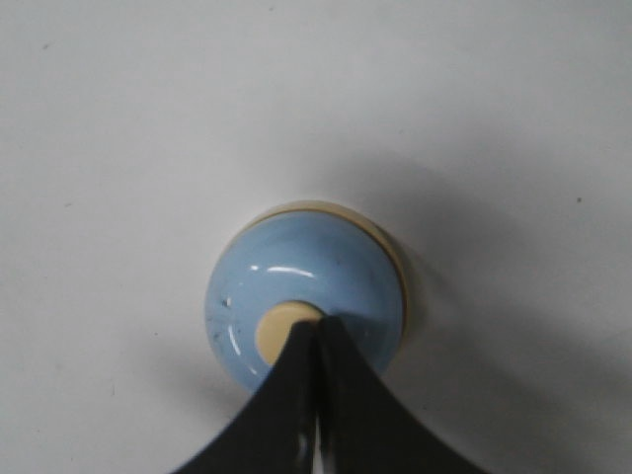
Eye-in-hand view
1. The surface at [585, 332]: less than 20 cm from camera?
Yes.
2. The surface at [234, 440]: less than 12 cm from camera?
Yes.
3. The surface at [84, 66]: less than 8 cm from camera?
No.
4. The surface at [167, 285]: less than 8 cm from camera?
No.
